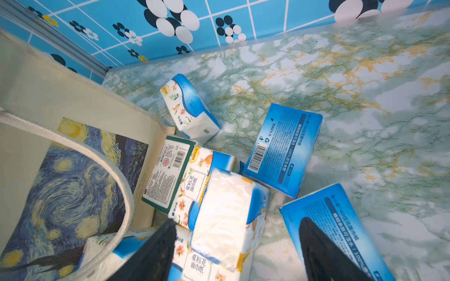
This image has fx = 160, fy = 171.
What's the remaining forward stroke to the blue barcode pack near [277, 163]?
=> Still 0.142 metres.
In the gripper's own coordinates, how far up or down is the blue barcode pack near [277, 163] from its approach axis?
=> Shift 0.056 metres down.
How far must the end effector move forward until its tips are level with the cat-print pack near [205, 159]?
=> Still 0.178 metres.
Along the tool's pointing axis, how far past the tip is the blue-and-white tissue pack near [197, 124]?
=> Estimated 0.236 metres.
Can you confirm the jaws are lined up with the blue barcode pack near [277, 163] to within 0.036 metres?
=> No
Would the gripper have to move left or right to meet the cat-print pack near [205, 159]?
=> My answer: left.
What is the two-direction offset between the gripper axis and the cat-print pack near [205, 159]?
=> Move 0.054 metres left and 0.075 metres down.
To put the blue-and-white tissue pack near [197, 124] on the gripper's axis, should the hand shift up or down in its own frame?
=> Shift down.
